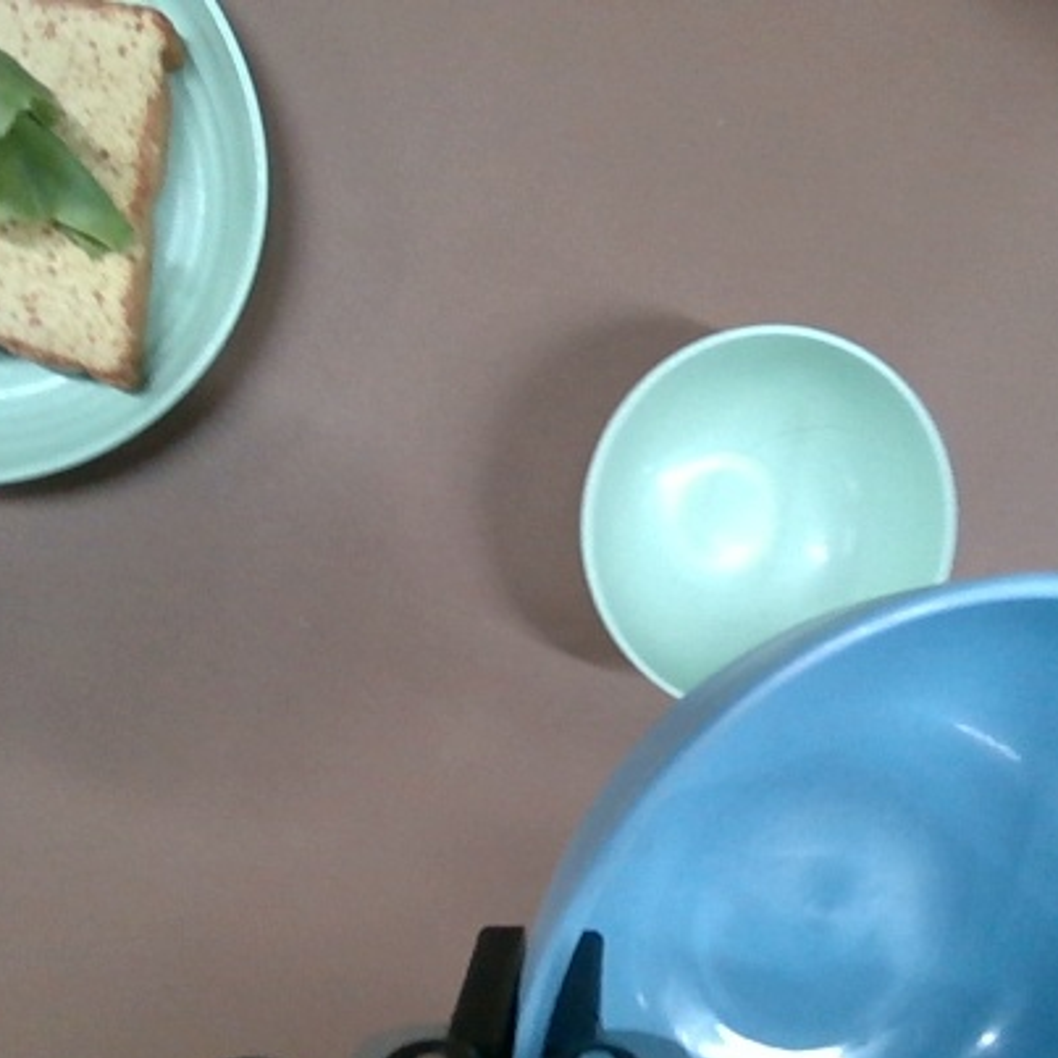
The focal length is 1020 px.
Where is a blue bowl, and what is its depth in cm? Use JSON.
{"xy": [988, 896], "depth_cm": 19.6}
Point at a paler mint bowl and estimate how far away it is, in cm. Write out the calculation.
Position in the image: (770, 502)
Edges: (583, 563), (928, 413)
Size in the image = √((928 − 583)² + (563 − 413)²) = 376 px
Physical size ≈ 13.5 cm
Distance = focal length × physical size / size in the image = 1020 × 13.5 / 376 = 36.6 cm
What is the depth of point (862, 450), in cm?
38.1
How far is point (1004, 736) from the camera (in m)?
0.184
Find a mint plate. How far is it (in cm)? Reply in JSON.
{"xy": [213, 292], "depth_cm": 33.3}
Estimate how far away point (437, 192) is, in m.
0.361
